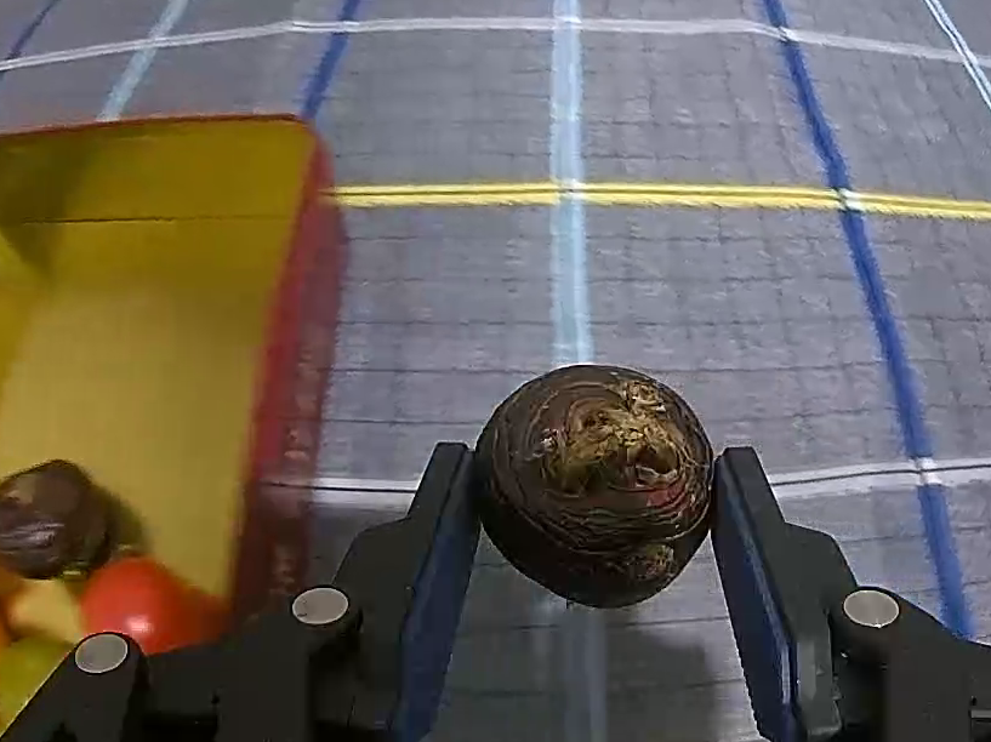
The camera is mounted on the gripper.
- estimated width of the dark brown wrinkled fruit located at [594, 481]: 35 mm
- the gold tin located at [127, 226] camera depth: 239 mm
